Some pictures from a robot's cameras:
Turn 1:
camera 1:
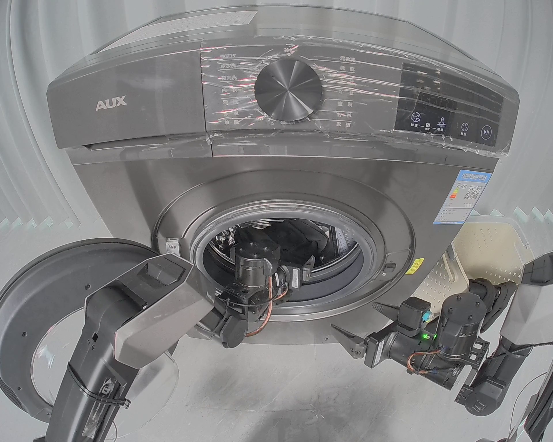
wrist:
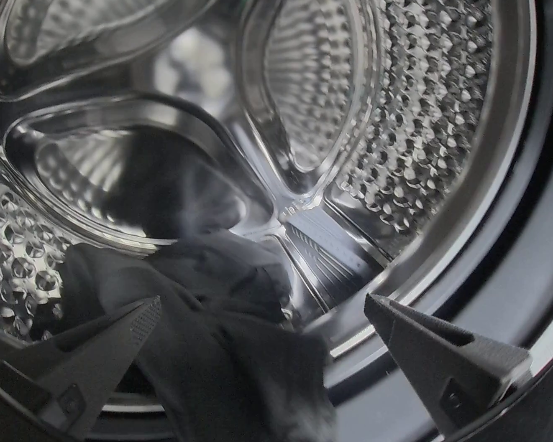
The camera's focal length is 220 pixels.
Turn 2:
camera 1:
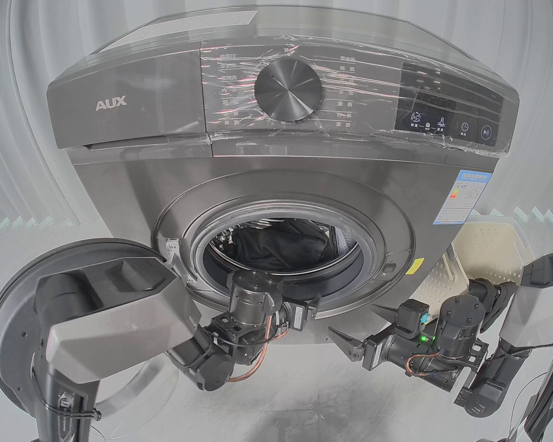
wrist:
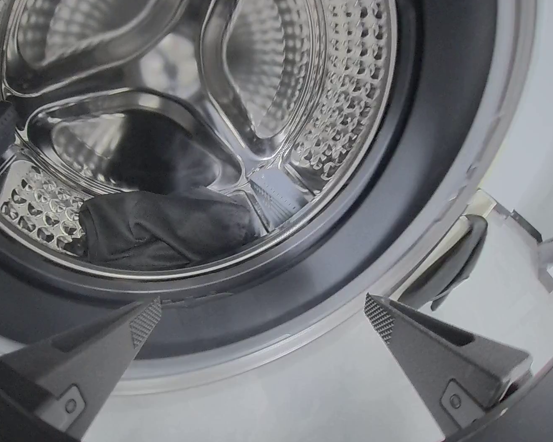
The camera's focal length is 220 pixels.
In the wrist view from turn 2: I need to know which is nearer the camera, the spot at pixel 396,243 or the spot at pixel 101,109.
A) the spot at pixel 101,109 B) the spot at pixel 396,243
B)
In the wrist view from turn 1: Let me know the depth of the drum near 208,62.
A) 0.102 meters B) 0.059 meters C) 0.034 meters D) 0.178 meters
D)
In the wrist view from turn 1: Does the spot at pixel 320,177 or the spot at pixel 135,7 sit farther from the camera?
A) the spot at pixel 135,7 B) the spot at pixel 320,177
B)
